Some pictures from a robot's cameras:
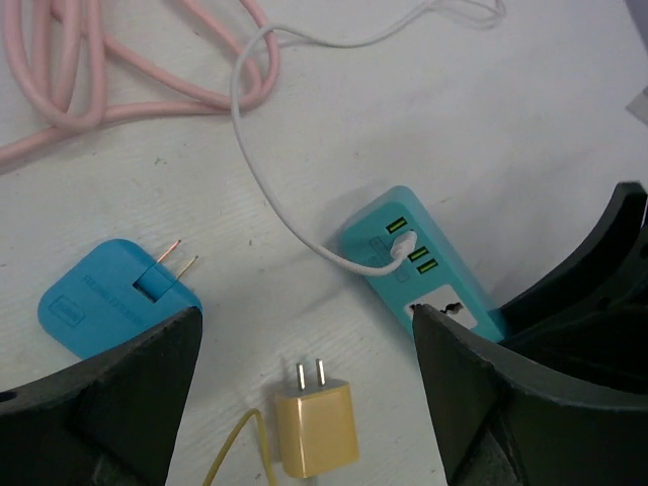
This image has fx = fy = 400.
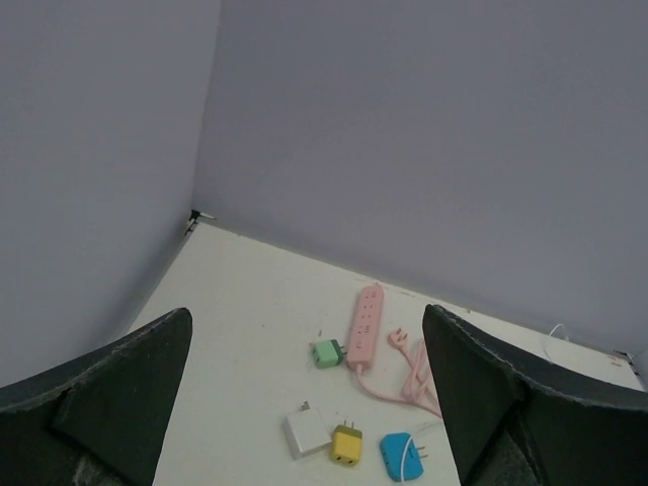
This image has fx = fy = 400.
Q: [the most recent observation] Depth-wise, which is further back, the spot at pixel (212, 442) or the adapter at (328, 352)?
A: the adapter at (328, 352)
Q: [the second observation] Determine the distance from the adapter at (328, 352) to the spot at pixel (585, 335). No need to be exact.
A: around 28 inches
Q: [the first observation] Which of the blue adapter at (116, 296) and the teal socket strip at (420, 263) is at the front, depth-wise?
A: the blue adapter
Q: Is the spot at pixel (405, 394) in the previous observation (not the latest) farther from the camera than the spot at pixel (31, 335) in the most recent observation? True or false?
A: false
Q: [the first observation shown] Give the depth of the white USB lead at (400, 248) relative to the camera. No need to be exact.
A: around 9 inches
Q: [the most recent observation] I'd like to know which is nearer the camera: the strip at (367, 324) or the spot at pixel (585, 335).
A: the strip at (367, 324)
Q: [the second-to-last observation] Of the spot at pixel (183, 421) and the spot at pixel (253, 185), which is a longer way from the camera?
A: the spot at pixel (253, 185)
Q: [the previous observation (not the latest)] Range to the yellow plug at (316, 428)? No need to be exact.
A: around 8 inches
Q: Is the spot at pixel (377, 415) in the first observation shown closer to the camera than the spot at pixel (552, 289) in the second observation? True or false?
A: true
